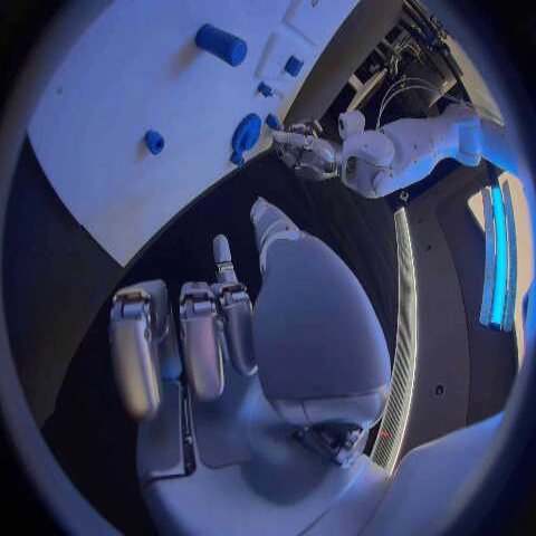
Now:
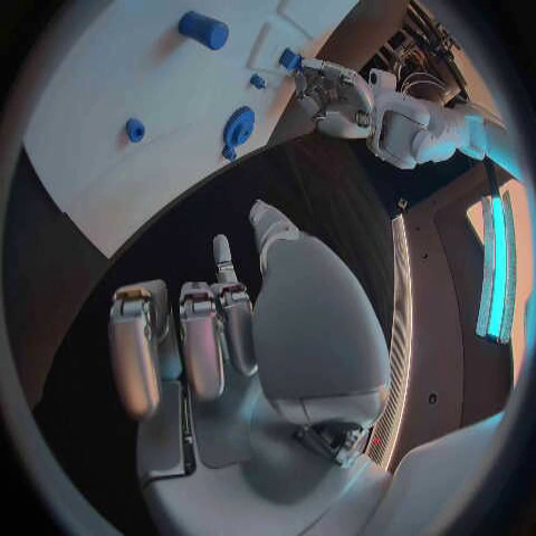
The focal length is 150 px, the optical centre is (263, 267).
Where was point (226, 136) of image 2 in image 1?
[234, 143]
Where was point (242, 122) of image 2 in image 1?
[250, 129]
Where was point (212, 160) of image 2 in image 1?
[221, 166]
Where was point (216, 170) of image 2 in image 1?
[224, 175]
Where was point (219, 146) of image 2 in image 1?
[228, 153]
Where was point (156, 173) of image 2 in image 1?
[171, 182]
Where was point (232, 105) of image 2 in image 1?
[241, 113]
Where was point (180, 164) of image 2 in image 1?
[192, 172]
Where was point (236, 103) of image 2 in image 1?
[244, 110]
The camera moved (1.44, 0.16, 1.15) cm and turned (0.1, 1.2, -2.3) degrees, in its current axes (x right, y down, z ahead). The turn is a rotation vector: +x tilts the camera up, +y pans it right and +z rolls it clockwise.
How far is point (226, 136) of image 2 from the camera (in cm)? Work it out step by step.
Match in image 1: (234, 143)
Lens distortion: too large to triangulate
Depth: about 19.1 cm
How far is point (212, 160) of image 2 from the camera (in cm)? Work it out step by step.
Match in image 1: (221, 166)
Lens distortion: too large to triangulate
Depth: about 22.4 cm
